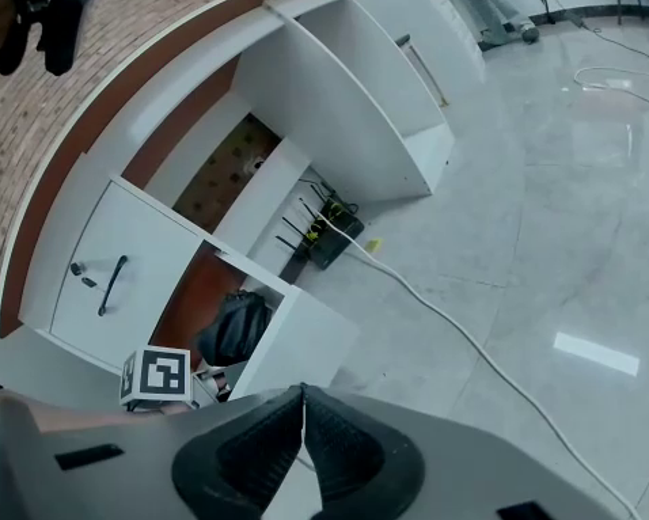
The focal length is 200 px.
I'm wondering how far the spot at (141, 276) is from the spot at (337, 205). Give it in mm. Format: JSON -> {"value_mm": 840}
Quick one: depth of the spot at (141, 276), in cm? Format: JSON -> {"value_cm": 26.0}
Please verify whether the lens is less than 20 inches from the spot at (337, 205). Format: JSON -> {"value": false}
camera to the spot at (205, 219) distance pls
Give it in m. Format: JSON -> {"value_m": 0.774}
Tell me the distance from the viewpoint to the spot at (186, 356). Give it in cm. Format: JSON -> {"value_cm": 20.6}
